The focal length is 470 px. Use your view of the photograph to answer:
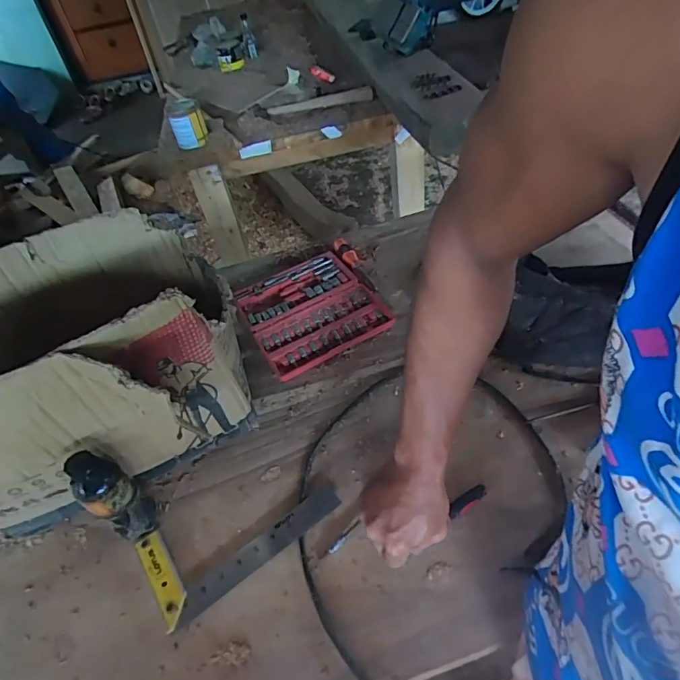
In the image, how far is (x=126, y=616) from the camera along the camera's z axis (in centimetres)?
56.8

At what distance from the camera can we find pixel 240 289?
94.9cm

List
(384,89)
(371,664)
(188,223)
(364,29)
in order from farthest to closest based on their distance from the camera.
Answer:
(188,223), (364,29), (384,89), (371,664)

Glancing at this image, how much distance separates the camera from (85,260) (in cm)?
77.9

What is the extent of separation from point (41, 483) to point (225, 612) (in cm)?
29.3

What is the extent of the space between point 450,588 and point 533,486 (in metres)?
0.17

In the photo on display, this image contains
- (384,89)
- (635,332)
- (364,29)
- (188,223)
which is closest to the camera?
(635,332)

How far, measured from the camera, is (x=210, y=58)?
1953 mm

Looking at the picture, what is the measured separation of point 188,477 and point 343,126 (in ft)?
3.78

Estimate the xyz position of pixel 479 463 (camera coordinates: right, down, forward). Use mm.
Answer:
(192, 170, 644)

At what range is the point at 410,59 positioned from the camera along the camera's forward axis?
1434mm

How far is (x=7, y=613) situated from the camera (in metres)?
0.59

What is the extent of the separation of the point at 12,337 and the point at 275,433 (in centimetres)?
47.2

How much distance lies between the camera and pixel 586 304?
74.5 cm

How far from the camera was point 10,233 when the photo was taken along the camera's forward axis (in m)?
2.40

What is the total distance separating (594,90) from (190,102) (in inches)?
60.39

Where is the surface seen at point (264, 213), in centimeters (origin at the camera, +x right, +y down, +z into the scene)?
(-41.5, -69.6, 256.1)

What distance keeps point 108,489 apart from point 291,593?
252 mm

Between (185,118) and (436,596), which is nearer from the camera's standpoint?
(436,596)

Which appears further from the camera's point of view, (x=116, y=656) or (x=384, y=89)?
(x=384, y=89)

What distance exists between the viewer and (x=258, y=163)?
1532 mm

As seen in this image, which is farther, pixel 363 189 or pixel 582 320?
pixel 363 189

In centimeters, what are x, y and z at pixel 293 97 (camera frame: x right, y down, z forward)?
(-15.9, -82.4, 158.6)
